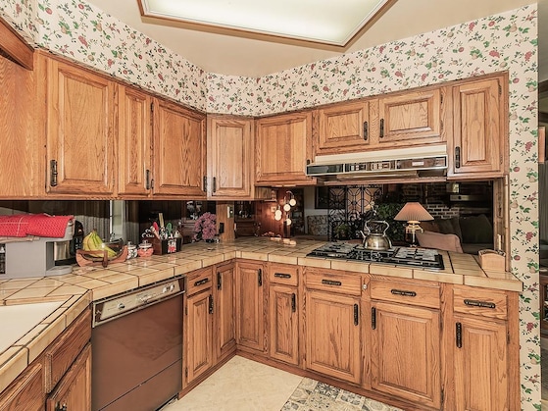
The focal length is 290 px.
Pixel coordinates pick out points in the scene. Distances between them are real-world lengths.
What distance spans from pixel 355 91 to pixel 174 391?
2580mm

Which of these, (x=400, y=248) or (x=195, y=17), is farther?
(x=400, y=248)

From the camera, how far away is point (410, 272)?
189cm

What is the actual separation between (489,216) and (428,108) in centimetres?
382

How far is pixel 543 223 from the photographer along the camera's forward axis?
16.0ft

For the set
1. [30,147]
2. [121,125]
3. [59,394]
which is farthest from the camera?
[121,125]

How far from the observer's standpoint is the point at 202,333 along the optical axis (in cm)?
216

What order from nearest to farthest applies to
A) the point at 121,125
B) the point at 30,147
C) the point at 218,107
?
1. the point at 30,147
2. the point at 121,125
3. the point at 218,107

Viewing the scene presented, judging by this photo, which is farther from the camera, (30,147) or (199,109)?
(199,109)

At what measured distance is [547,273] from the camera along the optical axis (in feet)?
10.6

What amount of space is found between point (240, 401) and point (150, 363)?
0.69 m

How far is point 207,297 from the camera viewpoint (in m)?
2.22

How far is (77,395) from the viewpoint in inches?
49.2

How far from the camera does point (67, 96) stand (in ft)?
5.30

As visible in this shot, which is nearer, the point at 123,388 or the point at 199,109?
the point at 123,388

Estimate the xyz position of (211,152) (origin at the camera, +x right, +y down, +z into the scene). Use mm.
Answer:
(-589, -494, 2684)

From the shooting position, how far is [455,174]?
2000mm

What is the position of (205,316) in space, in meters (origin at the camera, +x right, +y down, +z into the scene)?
(-0.53, 0.85, 2.19)

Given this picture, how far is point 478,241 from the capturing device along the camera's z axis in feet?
15.8

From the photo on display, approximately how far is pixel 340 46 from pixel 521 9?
3.73 ft

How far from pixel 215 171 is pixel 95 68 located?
1.21 meters

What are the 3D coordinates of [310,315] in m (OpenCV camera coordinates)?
(0.28, 0.85, 2.23)

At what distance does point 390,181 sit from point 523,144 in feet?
2.72
